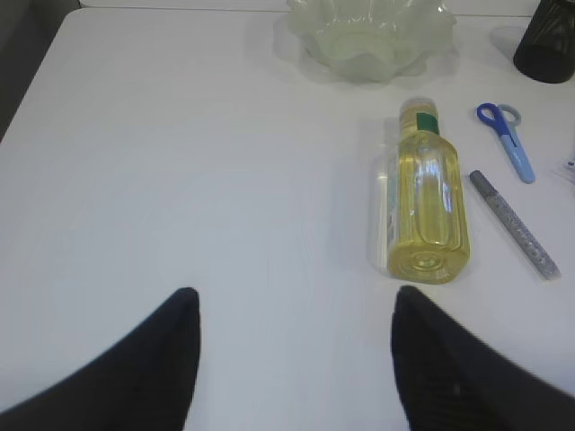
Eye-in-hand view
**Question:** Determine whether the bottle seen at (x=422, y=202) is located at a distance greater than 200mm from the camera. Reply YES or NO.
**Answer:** YES.

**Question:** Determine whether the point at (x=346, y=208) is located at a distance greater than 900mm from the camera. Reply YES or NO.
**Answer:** NO.

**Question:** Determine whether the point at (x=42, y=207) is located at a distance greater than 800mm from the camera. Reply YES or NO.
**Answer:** NO.

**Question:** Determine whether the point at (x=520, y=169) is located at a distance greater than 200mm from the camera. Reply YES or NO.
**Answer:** YES.

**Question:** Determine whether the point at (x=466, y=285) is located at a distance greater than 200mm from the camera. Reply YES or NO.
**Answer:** YES.

